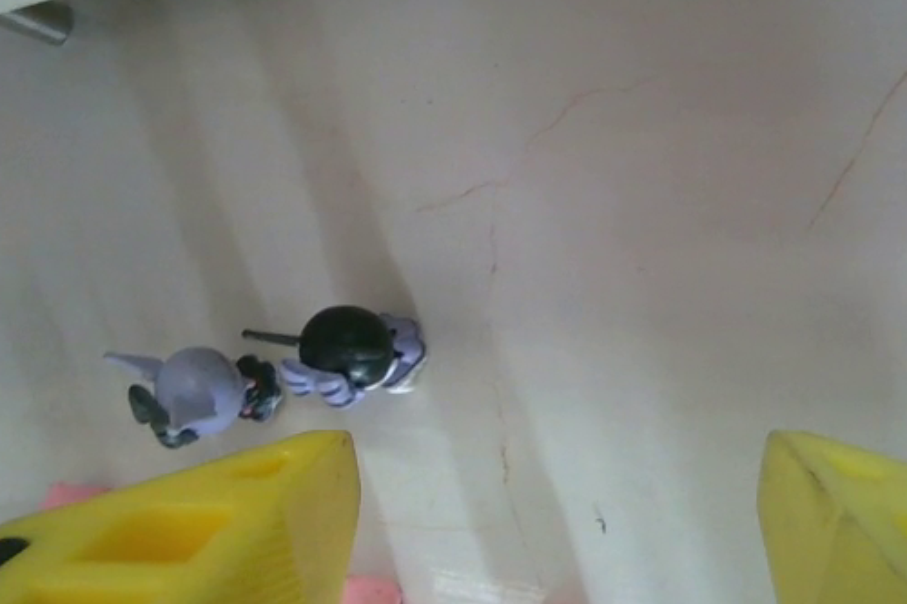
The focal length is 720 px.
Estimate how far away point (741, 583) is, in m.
0.241
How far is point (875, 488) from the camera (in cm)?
7.4
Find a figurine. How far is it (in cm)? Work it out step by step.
Pixel: (358, 349)
Opposite edges: (280, 371), (419, 337)
Span in the image = sqrt((419 - 280)^2 + (371 - 337)^2) = 143 px
Actual span ≈ 5.6 cm
Depth = focal length * actual span / span in the image = 720 * 5.6 / 143 = 28.2 cm
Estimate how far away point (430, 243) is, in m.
0.303
